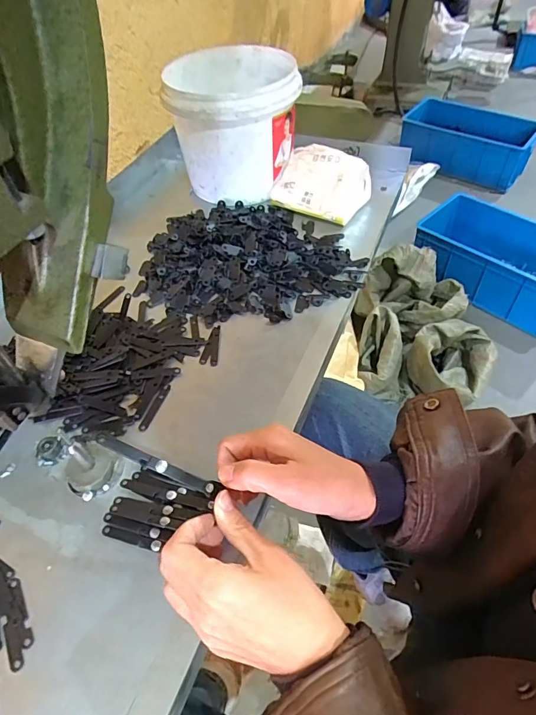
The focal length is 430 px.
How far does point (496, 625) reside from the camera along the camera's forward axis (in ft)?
0.866

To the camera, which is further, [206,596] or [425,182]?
[425,182]

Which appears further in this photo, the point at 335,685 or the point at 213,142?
the point at 213,142

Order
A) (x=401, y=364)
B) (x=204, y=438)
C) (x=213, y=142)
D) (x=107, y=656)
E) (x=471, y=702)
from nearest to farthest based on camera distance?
(x=471, y=702), (x=107, y=656), (x=204, y=438), (x=213, y=142), (x=401, y=364)

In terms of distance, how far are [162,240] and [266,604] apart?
0.488 metres

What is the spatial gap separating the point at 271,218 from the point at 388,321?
0.825 meters

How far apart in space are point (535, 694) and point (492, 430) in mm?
173

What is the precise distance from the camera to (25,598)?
32.8cm

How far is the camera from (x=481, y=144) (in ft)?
6.833

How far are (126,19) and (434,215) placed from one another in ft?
4.278

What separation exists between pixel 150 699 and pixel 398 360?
1.135m

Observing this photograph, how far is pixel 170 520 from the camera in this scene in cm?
35.3

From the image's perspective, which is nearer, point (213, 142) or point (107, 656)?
point (107, 656)

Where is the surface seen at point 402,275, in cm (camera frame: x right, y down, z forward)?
(45.2, -27.4, 145.8)

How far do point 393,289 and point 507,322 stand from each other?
44.1cm

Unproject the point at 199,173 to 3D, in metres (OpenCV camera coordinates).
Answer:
(-0.099, -0.267, 0.632)

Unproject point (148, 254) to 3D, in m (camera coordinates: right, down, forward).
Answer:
(-0.161, -0.139, 0.585)

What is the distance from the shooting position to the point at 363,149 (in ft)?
2.214

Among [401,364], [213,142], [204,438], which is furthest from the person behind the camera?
[401,364]

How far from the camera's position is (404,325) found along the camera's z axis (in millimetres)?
1488

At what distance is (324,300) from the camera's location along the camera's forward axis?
0.513 metres

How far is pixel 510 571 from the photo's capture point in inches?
10.46

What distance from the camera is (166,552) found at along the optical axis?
0.258m
